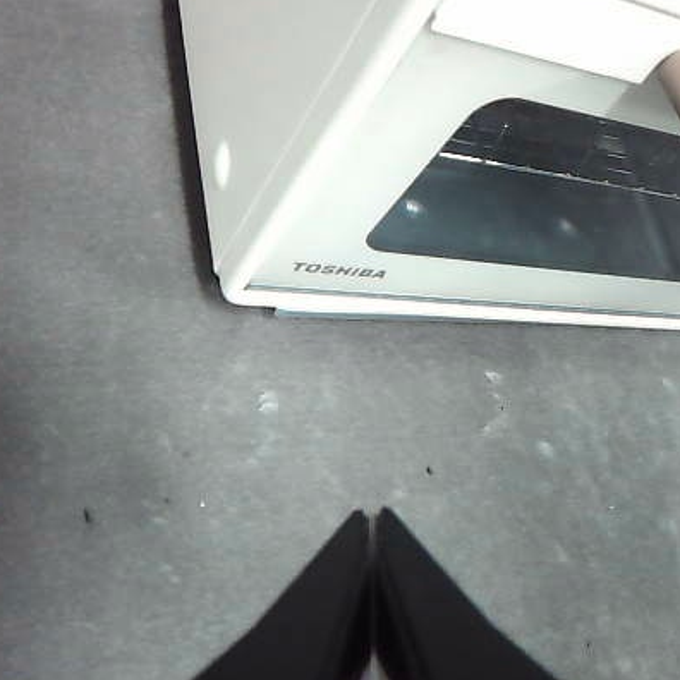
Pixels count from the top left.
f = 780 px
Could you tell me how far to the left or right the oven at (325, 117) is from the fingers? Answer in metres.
left: 0.016 m
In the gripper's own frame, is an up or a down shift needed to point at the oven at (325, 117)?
up
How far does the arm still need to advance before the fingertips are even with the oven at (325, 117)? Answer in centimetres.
13.7 cm
